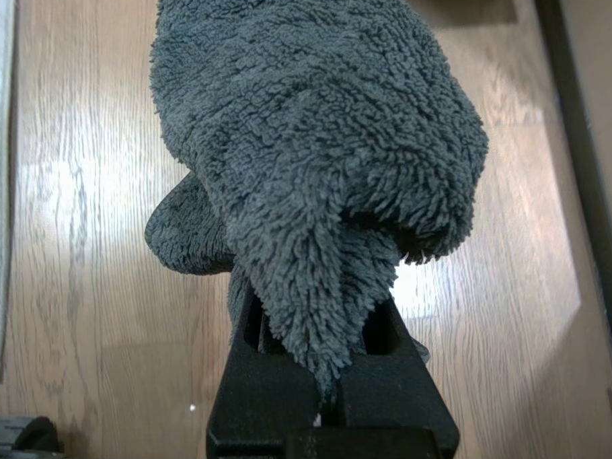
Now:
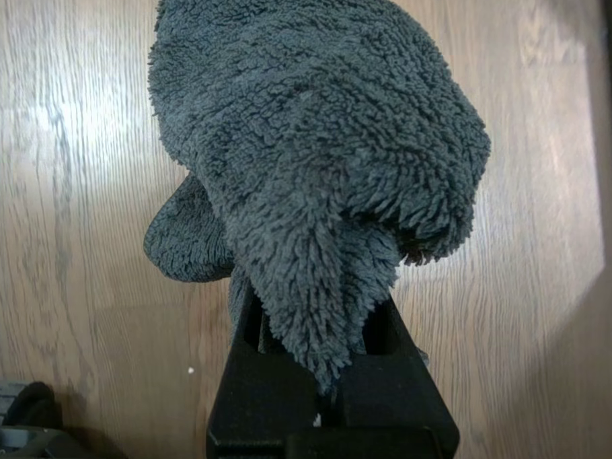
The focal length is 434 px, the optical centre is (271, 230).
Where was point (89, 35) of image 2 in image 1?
[110, 101]
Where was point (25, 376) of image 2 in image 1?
[30, 414]
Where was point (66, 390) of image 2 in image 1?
[70, 429]
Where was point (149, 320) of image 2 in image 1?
[154, 357]
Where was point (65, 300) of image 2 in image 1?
[74, 338]
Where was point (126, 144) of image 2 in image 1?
[138, 195]
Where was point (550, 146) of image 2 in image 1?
[520, 195]
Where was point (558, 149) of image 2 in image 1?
[528, 197]
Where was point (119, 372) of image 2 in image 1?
[122, 409]
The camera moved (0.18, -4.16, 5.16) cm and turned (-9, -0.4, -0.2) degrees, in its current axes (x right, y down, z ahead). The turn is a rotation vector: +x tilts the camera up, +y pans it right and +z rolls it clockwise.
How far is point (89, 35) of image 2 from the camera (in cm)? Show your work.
In image 1: (110, 101)
Lens distortion: small
Corrected for the turn = (110, 101) rotated by (9, 0.4, 0.2) degrees = (104, 22)
Disparity in x = 104 - 89 = 15 px
Pixels from centre = 104 - 271 = -167 px
Depth = (focal length * move right - pixels from centre * move ahead) / disparity = (434 * 0.18 - (-167) * 5.16) / 15 = (78.12 - (-861.72)) / 15 = 939.84 / 15 = 62.7 cm
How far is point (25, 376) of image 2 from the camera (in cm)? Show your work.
In image 1: (30, 414)
Lens distortion: small
Corrected for the turn = (30, 414) rotated by (9, 0.4, 0.2) degrees = (46, 337)
Disparity in y = 337 - 376 = -39 px
Pixels from centre = 337 - 230 = 107 px
Depth = (focal length * move down - pixels from centre * move ahead) / disparity = (434 * (-4.16) - 107 * 5.16) / (-39) = (-1805.44 - 552.12) / (-39) = -2357.56 / (-39) = 60.5 cm
